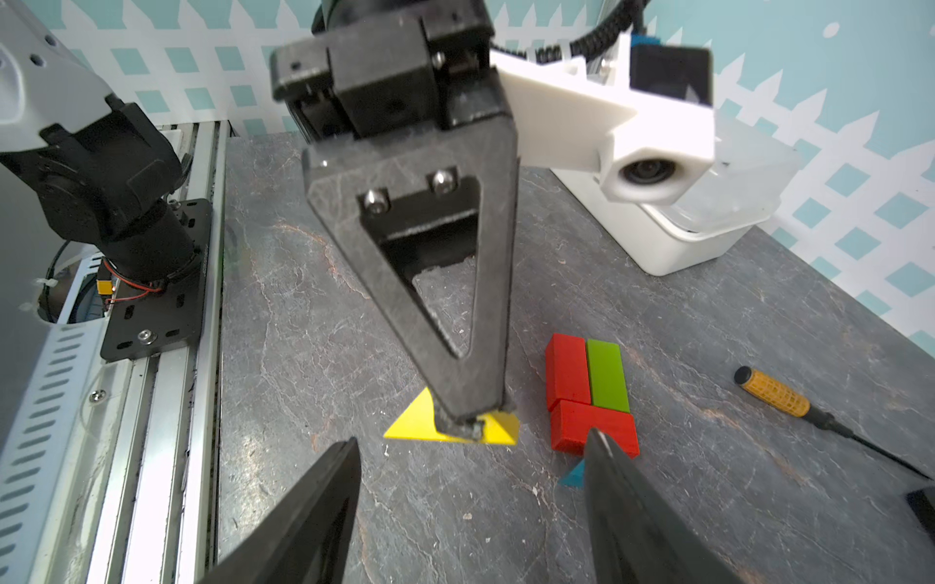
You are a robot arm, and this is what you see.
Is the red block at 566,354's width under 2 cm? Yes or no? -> No
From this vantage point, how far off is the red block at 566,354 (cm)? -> 29.6 cm
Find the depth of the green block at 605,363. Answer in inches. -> 11.6 in
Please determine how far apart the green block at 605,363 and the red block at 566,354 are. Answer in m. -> 0.035 m
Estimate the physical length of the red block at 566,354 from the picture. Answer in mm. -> 57 mm
